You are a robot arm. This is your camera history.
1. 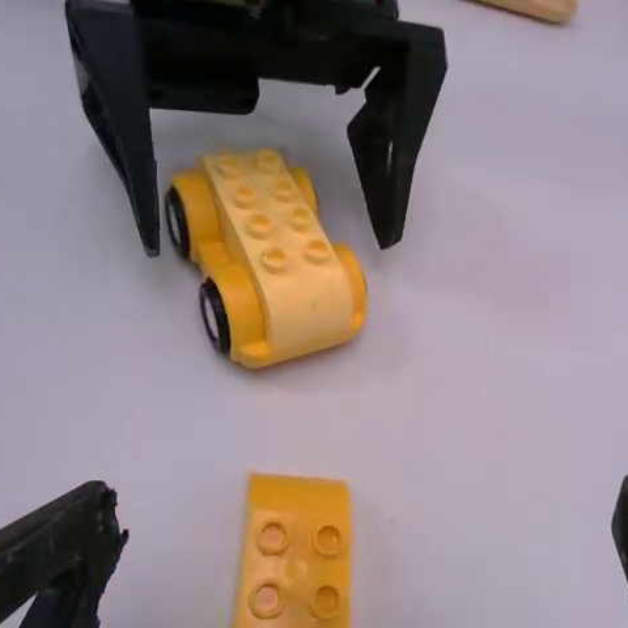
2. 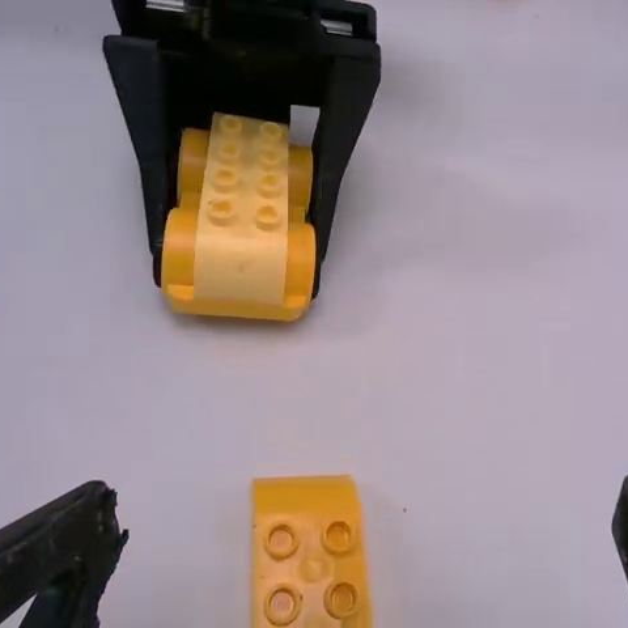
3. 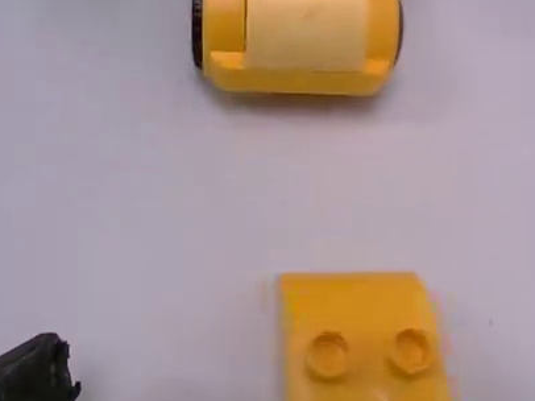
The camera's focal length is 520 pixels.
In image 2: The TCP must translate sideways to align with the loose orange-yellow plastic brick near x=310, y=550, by 1.5 centimeters to the left.
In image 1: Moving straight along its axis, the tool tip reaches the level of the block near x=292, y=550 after 3.3 centimeters.
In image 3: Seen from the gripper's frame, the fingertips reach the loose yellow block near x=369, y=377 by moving 1.0 centimeters to the right, 0.6 centimeters down and 0.1 centimeters forward.
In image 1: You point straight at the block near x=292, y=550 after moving 2.1 centimeters to the left and 5.1 centimeters down.
